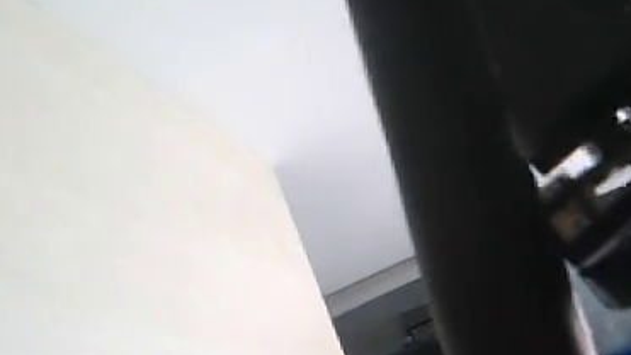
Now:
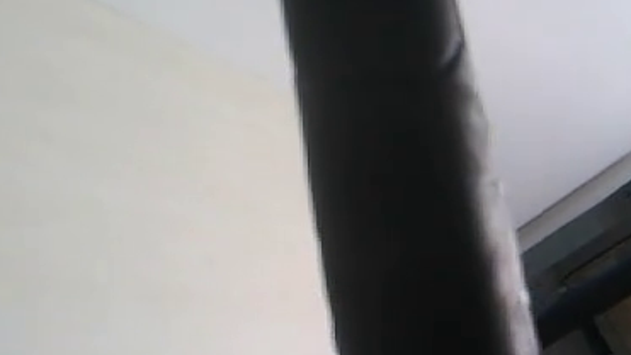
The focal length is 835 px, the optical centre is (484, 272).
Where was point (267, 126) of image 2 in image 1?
[152, 127]
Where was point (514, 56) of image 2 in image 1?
hidden
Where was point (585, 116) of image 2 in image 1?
hidden
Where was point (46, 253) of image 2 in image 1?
out of view
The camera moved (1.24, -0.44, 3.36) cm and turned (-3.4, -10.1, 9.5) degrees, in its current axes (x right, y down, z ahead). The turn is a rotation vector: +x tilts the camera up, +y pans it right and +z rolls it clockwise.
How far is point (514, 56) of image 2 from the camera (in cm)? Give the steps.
Match in image 1: hidden, so can't triangulate
Estimated depth ≈ 85.8 cm
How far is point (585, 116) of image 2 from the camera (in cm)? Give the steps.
Match in image 1: hidden, so can't triangulate
Estimated depth ≈ 105.1 cm
